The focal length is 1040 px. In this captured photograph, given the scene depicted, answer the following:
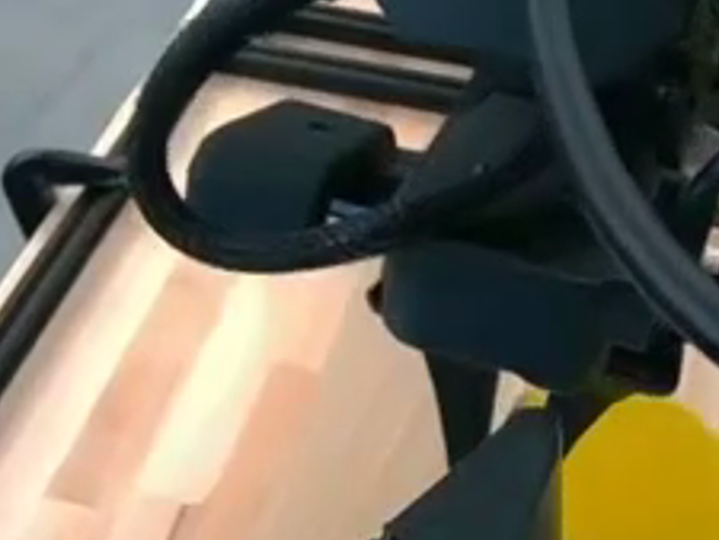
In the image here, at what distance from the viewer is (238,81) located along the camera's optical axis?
2.599 ft

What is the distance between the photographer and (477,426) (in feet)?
0.950

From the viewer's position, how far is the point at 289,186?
264 millimetres

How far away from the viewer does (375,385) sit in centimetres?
61.6

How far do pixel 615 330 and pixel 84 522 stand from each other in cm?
44.9

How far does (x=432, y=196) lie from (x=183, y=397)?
1.468 feet

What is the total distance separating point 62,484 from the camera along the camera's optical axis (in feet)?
1.961

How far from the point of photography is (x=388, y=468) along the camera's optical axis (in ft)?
1.905

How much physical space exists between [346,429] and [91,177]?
24.6 centimetres

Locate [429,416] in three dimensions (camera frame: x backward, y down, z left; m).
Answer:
(-0.599, 0.085, -0.042)

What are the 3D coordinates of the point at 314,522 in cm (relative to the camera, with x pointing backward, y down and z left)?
(-56.5, 13.5, 2.2)

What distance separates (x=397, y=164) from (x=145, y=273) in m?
0.419

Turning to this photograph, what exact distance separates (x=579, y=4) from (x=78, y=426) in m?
0.514

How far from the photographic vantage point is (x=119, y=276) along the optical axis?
2.245 feet

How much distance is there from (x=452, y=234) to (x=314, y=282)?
0.466 metres

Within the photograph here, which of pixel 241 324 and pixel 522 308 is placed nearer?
pixel 522 308

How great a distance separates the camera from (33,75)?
2.204 m

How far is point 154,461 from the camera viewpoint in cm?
60.0

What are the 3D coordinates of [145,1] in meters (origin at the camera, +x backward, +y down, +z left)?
(-2.330, -0.572, 0.442)

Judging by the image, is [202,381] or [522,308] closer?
[522,308]
